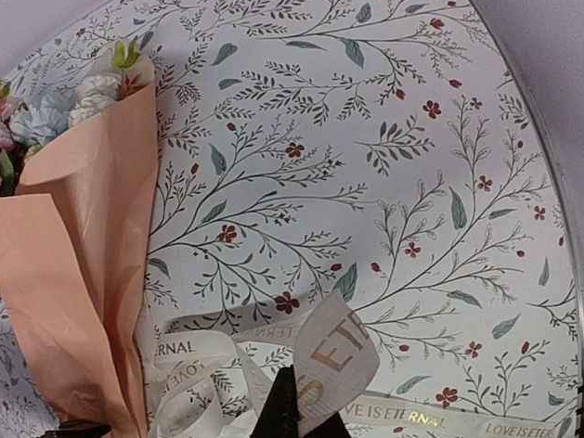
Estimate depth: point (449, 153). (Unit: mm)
243

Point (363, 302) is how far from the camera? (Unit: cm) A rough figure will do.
24

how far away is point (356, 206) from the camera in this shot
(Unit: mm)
250

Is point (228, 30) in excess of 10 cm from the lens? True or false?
true

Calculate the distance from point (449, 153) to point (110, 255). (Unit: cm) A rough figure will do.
29

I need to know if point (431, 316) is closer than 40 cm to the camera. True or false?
true

